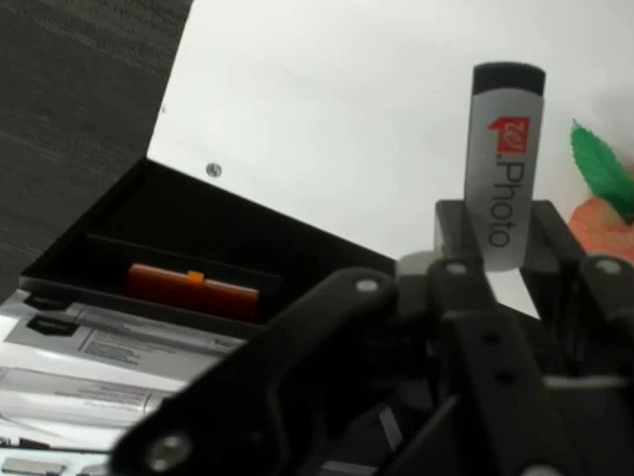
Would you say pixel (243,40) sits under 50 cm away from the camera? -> Yes
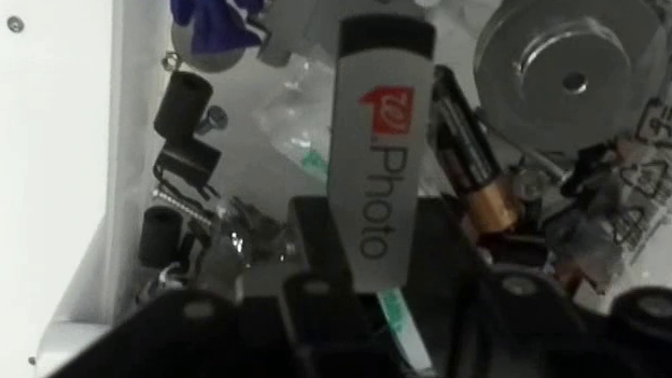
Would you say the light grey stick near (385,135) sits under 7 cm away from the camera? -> No
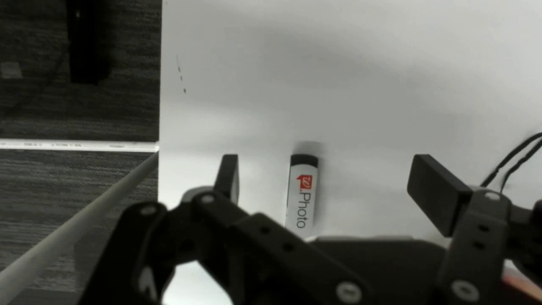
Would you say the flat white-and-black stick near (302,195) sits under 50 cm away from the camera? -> Yes
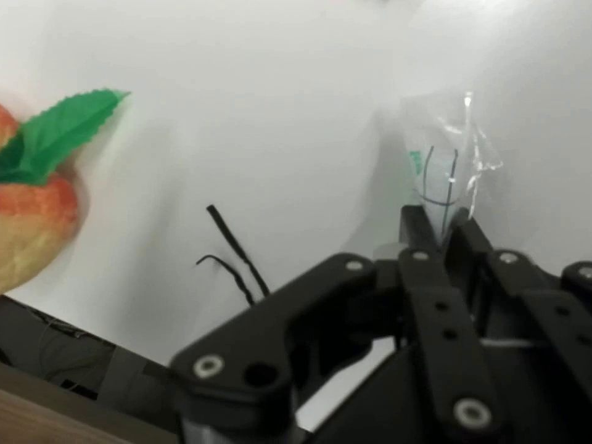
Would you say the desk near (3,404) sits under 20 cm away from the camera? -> No
